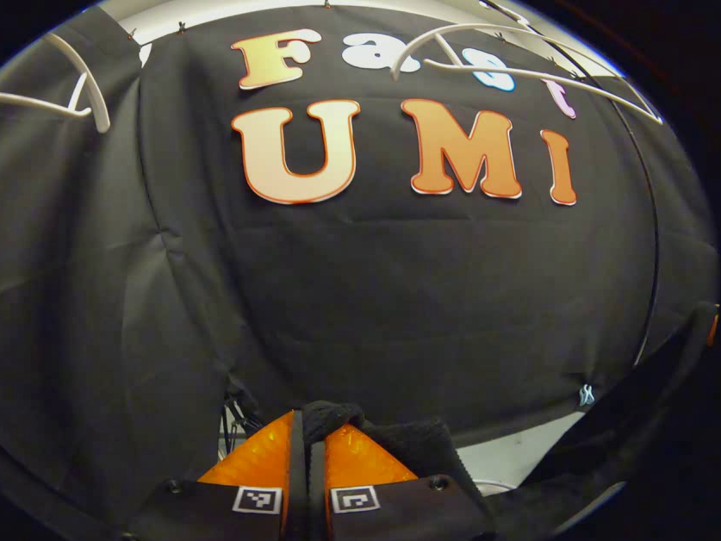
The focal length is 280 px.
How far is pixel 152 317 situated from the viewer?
1.719 ft

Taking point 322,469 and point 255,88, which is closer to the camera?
point 322,469

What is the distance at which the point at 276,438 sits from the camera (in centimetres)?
9.6

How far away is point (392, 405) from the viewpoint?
0.853m

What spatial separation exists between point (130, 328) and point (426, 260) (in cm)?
76.4

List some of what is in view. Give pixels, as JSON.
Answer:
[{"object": "hangers", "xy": [44, 102]}]

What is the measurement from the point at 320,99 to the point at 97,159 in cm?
60.2

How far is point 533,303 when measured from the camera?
0.731m

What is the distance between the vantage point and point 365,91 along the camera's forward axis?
0.594m

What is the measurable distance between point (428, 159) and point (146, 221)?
2.481 ft

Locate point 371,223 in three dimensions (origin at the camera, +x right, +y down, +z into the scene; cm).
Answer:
(3.1, -13.4, 69.0)

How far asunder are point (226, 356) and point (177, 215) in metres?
0.493

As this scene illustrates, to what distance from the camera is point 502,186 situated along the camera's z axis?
65.9 centimetres

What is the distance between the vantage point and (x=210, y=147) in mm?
627

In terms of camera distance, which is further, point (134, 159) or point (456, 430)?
point (456, 430)

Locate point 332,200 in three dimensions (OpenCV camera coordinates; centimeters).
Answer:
(-6.4, -20.2, 67.5)

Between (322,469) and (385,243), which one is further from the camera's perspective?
(385,243)

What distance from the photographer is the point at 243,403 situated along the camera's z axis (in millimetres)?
728
